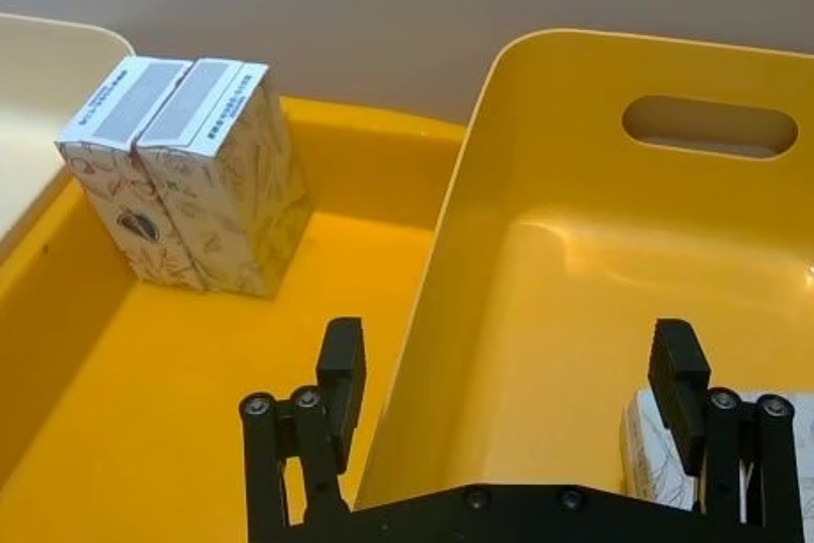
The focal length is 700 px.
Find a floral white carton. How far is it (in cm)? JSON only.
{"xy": [218, 152], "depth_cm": 27.4}
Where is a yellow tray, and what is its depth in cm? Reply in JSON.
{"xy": [71, 453], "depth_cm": 29.3}
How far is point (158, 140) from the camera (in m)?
0.277
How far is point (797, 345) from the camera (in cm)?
33.4
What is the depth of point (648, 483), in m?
0.257
